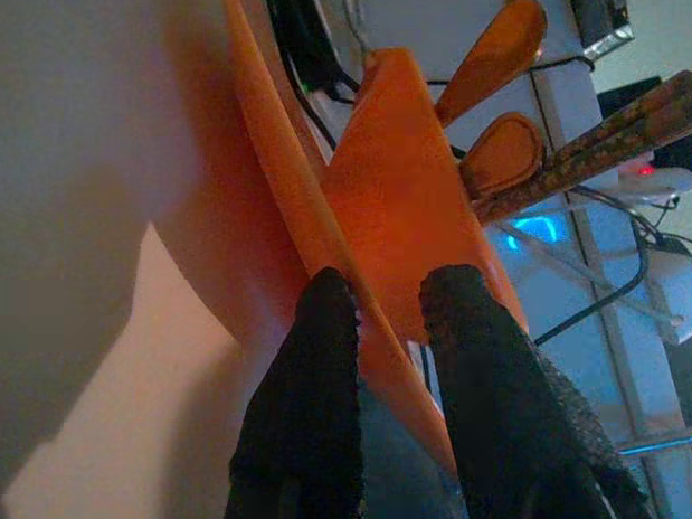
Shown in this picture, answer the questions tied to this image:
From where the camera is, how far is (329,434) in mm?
62

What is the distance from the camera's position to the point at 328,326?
0.258ft

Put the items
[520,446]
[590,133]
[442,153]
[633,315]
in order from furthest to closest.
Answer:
1. [633,315]
2. [442,153]
3. [590,133]
4. [520,446]

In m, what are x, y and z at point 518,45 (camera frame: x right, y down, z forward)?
(0.065, -0.080, 0.166)

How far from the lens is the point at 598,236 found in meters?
0.50

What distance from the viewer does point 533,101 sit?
51.0cm

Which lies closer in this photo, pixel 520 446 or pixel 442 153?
pixel 520 446

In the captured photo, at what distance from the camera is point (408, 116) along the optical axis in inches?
7.81

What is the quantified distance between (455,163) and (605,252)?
0.40 metres

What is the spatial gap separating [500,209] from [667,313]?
1.417 ft

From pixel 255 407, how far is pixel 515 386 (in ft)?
0.12

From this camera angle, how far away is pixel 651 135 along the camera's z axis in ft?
0.41

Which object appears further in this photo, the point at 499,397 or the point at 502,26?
the point at 502,26

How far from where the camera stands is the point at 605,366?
48.9 cm

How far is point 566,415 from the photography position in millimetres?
60

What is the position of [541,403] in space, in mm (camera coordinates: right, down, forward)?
(27, 20, 60)

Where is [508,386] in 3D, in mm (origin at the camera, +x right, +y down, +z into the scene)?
(23, 18, 63)

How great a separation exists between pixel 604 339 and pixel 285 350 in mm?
516

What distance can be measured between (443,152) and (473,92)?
29 millimetres

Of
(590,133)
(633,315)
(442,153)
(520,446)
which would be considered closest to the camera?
(520,446)

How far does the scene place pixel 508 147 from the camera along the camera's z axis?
0.565 feet

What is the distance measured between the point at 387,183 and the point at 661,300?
45.1cm

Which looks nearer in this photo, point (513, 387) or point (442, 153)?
point (513, 387)
